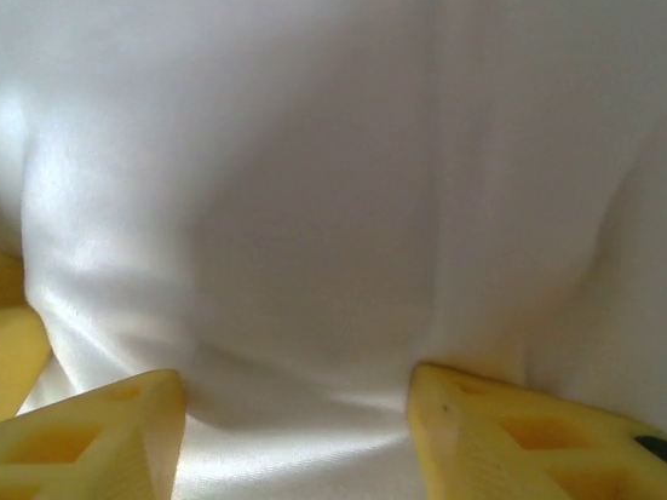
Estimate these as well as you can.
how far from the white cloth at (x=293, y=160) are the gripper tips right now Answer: 4.5 centimeters
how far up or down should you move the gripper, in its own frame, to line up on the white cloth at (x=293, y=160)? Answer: 4.1 centimeters up
